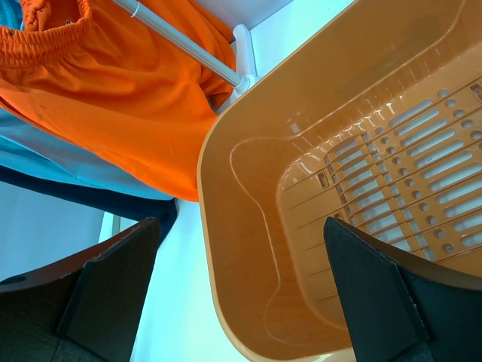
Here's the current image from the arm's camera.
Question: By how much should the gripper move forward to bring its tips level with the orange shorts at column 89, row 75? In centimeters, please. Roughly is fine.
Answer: 30 centimeters

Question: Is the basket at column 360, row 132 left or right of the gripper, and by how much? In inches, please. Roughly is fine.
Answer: Right: 6 inches

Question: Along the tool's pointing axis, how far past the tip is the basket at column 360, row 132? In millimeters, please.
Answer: 218 millimeters

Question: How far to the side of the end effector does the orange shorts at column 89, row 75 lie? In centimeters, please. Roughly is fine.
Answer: Left: 22 centimeters

